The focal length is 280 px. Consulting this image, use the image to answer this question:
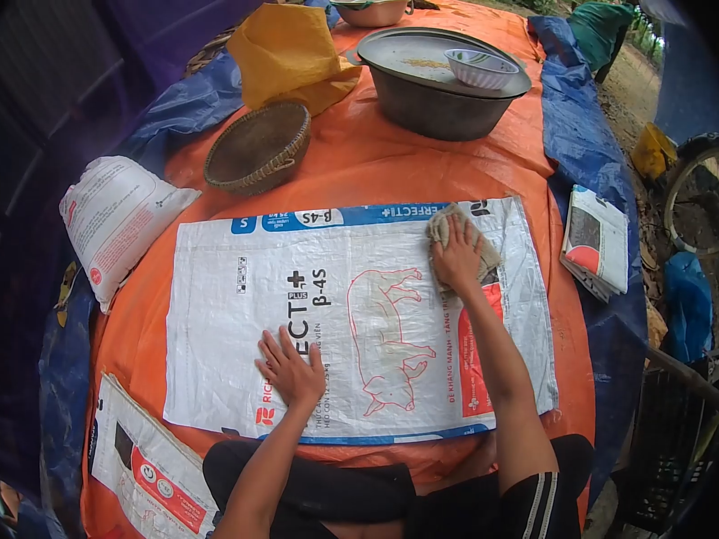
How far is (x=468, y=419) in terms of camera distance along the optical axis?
17.80 inches

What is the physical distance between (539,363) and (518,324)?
0.321ft

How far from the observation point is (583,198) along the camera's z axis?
1.811ft

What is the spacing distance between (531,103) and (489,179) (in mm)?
602

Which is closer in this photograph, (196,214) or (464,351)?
(464,351)

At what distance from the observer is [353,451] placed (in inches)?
17.10

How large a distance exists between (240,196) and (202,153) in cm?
31.4

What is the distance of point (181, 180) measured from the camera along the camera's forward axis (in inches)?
28.76

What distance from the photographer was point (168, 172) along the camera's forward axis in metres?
0.724

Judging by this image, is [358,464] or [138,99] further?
[138,99]

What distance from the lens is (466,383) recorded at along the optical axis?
48.5cm

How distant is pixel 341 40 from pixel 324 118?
743mm

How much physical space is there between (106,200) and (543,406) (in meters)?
1.136

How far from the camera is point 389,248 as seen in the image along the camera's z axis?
0.582 metres

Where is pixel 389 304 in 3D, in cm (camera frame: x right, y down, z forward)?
(6.0, 7.0, 54.5)

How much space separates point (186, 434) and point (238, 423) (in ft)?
0.536

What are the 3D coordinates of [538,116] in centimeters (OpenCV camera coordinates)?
(68.7, -56.8, 76.1)

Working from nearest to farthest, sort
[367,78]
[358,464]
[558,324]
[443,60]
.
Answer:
[358,464], [558,324], [443,60], [367,78]

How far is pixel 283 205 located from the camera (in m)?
0.619

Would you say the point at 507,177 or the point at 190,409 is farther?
the point at 507,177

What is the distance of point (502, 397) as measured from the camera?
1.086ft

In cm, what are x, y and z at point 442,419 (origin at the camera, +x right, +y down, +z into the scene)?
(16.3, 28.5, 45.7)

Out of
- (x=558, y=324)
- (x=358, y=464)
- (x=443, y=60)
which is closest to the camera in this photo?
(x=358, y=464)
